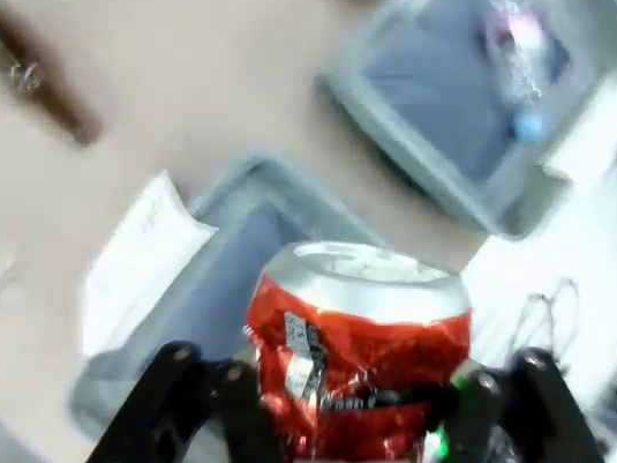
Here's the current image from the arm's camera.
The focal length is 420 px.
distance camera the crushed red can @ (358, 359)
Answer in mm. Use a full sentence.
Answer: The depth of the crushed red can @ (358, 359) is 99 millimeters.
distance camera pixel (362, 321)
Answer in mm. Use a full sentence.
Answer: The depth of pixel (362, 321) is 99 millimeters.
distance camera pixel (318, 305)
Answer in mm. Use a full sentence.
Answer: The depth of pixel (318, 305) is 103 millimeters.
